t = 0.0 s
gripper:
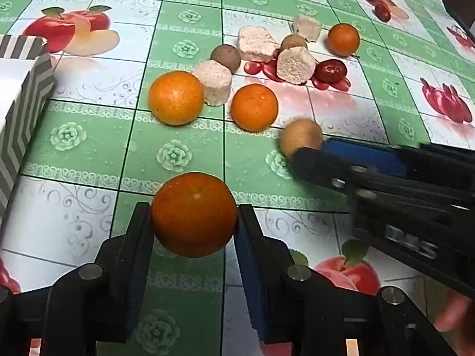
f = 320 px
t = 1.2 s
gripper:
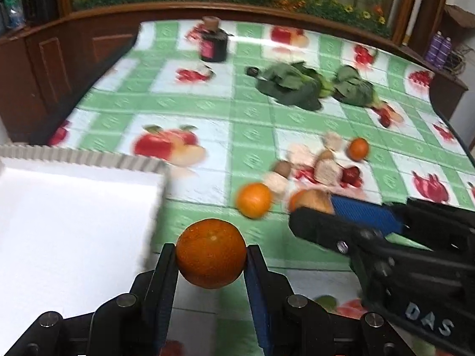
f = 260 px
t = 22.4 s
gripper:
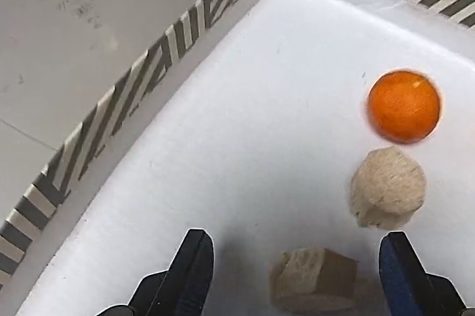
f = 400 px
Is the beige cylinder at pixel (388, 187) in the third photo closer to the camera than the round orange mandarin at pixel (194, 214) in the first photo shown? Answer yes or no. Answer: No.
